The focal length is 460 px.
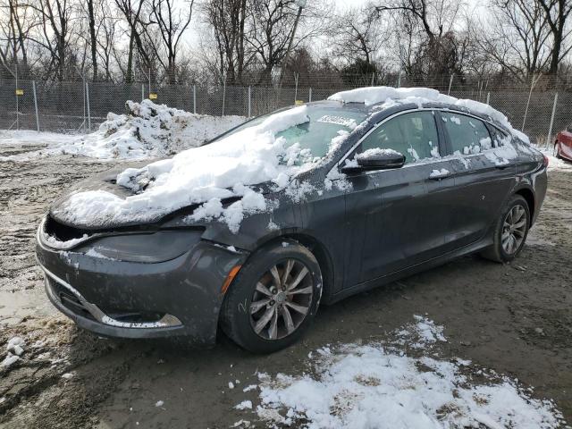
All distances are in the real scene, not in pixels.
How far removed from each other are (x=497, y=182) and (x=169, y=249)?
3.24 metres

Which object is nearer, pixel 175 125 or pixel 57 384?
pixel 57 384

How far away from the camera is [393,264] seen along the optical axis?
3.54 metres

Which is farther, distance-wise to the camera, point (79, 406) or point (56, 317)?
point (56, 317)

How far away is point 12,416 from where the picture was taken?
7.84 feet

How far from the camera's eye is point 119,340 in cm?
305

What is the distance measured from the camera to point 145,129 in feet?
45.5

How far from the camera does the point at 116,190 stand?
123 inches

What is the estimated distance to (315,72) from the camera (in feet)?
94.5

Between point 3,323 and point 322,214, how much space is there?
2377 millimetres

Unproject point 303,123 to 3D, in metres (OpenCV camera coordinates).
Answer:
(0.14, -0.74, 3.71)

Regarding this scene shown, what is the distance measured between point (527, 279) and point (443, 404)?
94.3 inches

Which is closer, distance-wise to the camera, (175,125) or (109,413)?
(109,413)

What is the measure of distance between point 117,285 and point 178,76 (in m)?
25.6

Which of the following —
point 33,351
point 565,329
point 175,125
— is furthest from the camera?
point 175,125

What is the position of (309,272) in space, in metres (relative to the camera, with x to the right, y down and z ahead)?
(0.15, 0.38, 2.98)

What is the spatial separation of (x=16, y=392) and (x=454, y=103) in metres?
4.07

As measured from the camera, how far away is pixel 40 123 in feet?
62.6

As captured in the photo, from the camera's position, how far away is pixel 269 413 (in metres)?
2.44

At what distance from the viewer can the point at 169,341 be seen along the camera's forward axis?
260 centimetres

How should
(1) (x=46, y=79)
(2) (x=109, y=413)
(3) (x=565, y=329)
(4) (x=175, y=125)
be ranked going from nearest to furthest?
(2) (x=109, y=413), (3) (x=565, y=329), (4) (x=175, y=125), (1) (x=46, y=79)

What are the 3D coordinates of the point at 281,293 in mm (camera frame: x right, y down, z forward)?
(-31, 497, 2877)

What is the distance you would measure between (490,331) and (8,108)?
21045mm
